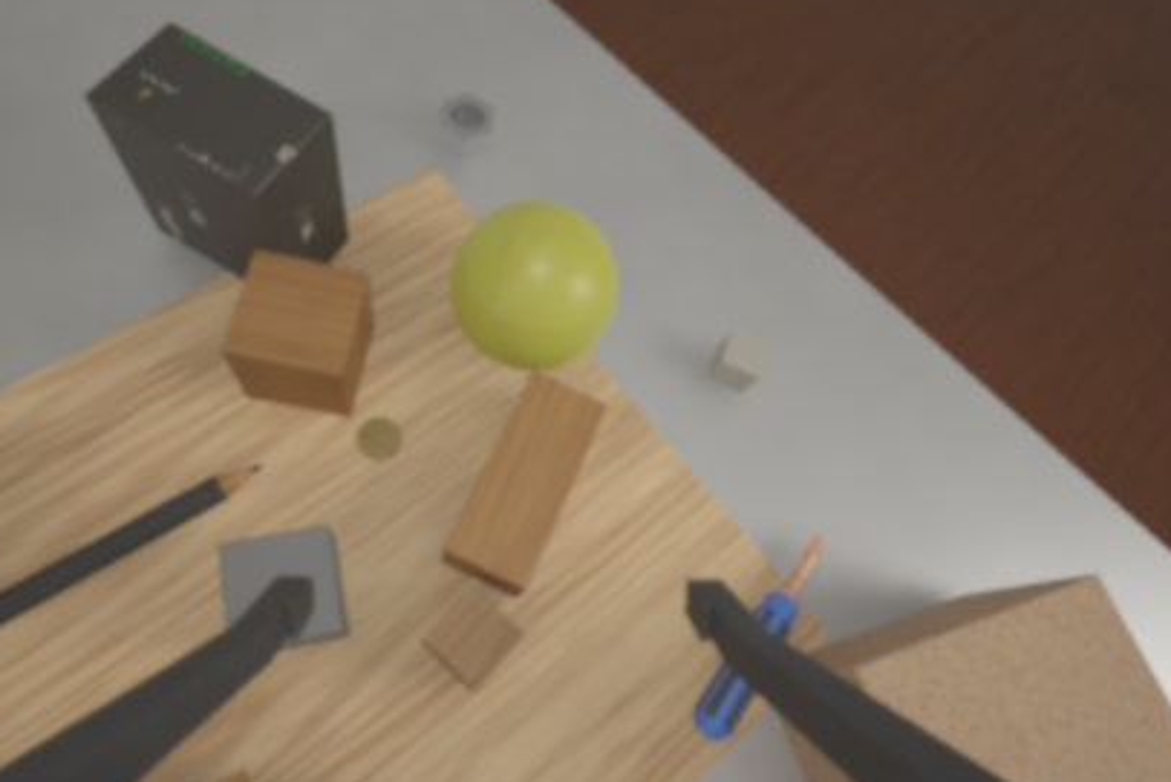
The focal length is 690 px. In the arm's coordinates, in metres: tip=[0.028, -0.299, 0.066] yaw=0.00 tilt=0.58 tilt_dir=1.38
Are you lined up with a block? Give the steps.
Block: at (474, 639)
Going straight down, the gripper lands at: (474, 618)
Gap right in the image ≈ 0.000 m
Gap up in the image ≈ -0.006 m
Image right, in the arm's axes = (cos(yaw), sin(yaw)) = (cos(0.00), sin(0.00)) = (1.000, 0.000)
Image up, in the arm's axes = (-sin(yaw), cos(yaw)) = (0.000, 1.000)
Move = gap right × image right + gap up × image up = 0.000 × (1.000, 0.000) + (-0.006) × (0.000, 1.000) = (0.000, -0.006) m
New position = tip + move = (0.028, -0.299) + (0.000, -0.006) = (0.028, -0.305) m
Length of the move = √(0.000² + (-0.006)²) = 0.006 m
Lined up (within 0.02 m)? 0.006 < 0.02, so yes
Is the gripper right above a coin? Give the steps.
Coin: at (379, 437)
Going straight down, the gripper lands at: (474, 618)
Gap right in the image ≈ -0.038 m
Gap up in the image ≈ 0.073 m
Image right, in the arm's axes = (cos(yaw), sin(yaw)) = (cos(0.00), sin(0.00)) = (1.000, 0.000)
Image up, in the arm's axes = (-sin(yaw), cos(yaw)) = (0.000, 1.000)
Move = gap right × image right + gap up × image up = -0.038 × (1.000, 0.000) + 0.073 × (0.000, 1.000) = (-0.038, 0.073) m
New position = tip + move = (0.028, -0.299) + (-0.038, 0.073) = (-0.010, -0.226) m
Length of the move = √((-0.038)² + 0.073²) = 0.082 m
Lined up (within 0.02 m)? 0.082 ≥ 0.02, so no
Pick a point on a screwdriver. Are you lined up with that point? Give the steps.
Screwdriver: at (722, 685)
Going straight down, the gripper lands at: (474, 618)
Gap right in the image ≈ 0.092 m
Gap up in the image ≈ -0.021 m
Image right, in the arm's axes = (cos(yaw), sin(yaw)) = (cos(0.00), sin(0.00)) = (1.000, 0.000)
Image up, in the arm's axes = (-sin(yaw), cos(yaw)) = (0.000, 1.000)
Move = gap right × image right + gap up × image up = 0.092 × (1.000, 0.000) + (-0.021) × (0.000, 1.000) = (0.092, -0.021) m
New position = tip + move = (0.028, -0.299) + (0.092, -0.021) = (0.120, -0.320) m
Length of the move = √(0.092² + (-0.021)²) = 0.094 m
Lined up (within 0.02 m)? 0.094 ≥ 0.02, so no
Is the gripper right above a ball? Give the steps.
Ball: at (532, 284)
Going straight down, the gripper lands at: (474, 618)
Gap right in the image ≈ 0.015 m
Gap up in the image ≈ 0.111 m
Image right, in the arm's axes = (cos(yaw), sin(yaw)) = (cos(0.00), sin(0.00)) = (1.000, 0.000)
Image up, in the arm's axes = (-sin(yaw), cos(yaw)) = (0.000, 1.000)
Move = gap right × image right + gap up × image up = 0.015 × (1.000, 0.000) + 0.111 × (0.000, 1.000) = (0.015, 0.111) m
New position = tip + move = (0.028, -0.299) + (0.015, 0.111) = (0.043, -0.188) m
Length of the move = √(0.015² + 0.111²) = 0.112 m
Lined up (within 0.02 m)? 0.112 ≥ 0.02, so no
